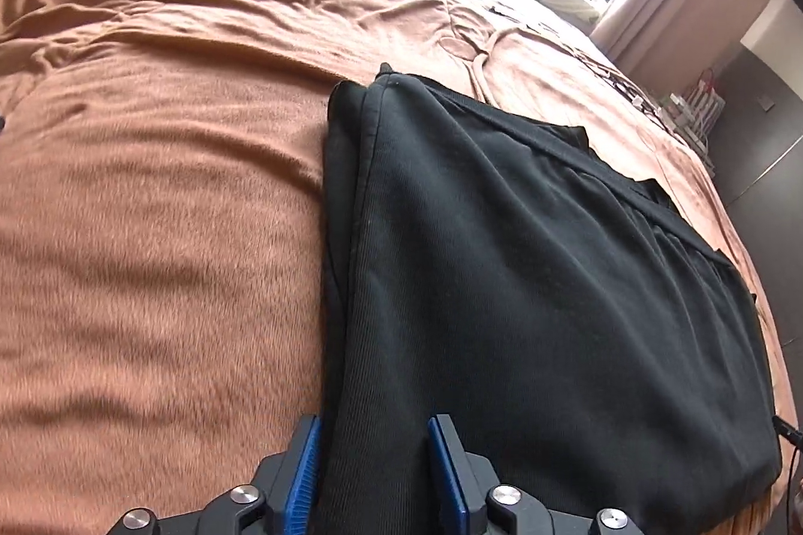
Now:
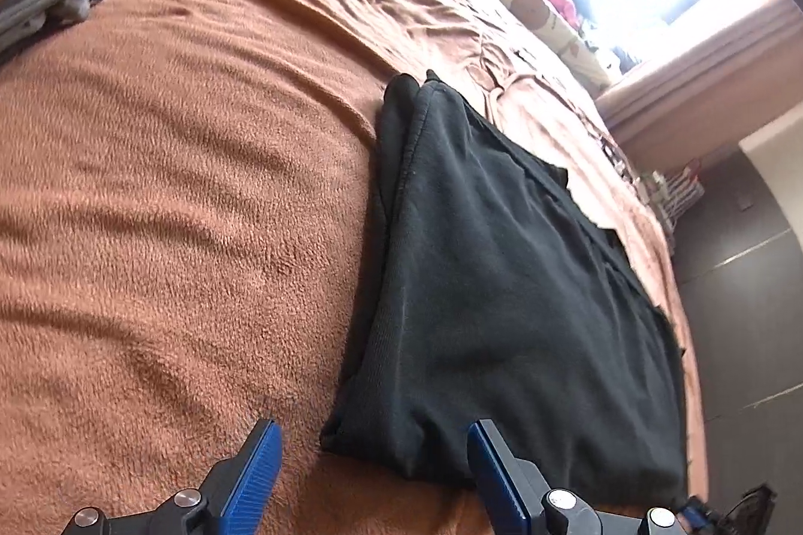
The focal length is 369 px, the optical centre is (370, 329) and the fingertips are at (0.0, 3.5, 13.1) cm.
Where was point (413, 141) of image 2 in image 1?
[365, 169]
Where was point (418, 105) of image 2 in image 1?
[367, 115]
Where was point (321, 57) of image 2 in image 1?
[245, 96]
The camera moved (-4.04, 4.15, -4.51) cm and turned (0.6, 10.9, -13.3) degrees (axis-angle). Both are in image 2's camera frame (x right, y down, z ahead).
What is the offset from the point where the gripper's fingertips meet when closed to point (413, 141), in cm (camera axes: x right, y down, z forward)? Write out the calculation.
Match in image 1: (365, 169)
Lens distortion: large, but it mostly cancels out here
Corrected for the turn = (365, 169) rotated by (-0.6, -10.9, 13.3) degrees = (332, 167)
Shift in x = 332 - 413 = -81 px
Pixels from centre = 332 - 370 = -38 px
Depth = (focal length * move right - pixels from centre * move ahead) / shift = (369 * (-4.04) - (-38) * (-4.51)) / (-81) = (-1490.76 - 171.38) / (-81) = -1662.14 / (-81) = 20.5 cm
Right of the camera: about 2.7 cm
Down from the camera: about -11.6 cm
From the fingertips = (right, down, depth) - fingertips = (2.7, -11.6, 20.5) - (0.0, 3.5, 13.1) = (2.7, -15.1, 7.4) cm
Would closing now pinch that exact spot? no
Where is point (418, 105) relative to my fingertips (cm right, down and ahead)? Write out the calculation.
Match in image 1: (367, 115)
Lens distortion: large, but it mostly cancels out here
Corrected for the turn = (367, 115) rotated by (-0.6, -10.9, 13.3) degrees = (346, 116)
Shift in x = 346 - 418 = -72 px
Pixels from centre = 346 - 370 = -24 px
Depth = (focal length * move right - pixels from centre * move ahead) / shift = (369 * (-4.04) - (-24) * (-4.51)) / (-72) = (-1490.76 - 108.24) / (-72) = -1599 / (-72) = 22.2 cm
Right of the camera: about 3.4 cm
Down from the camera: about -15.7 cm
From the fingertips = (right, down, depth) - fingertips = (3.4, -15.7, 22.2) - (0.0, 3.5, 13.1) = (3.4, -19.2, 9.1) cm
Would closing now pinch that exact spot? no
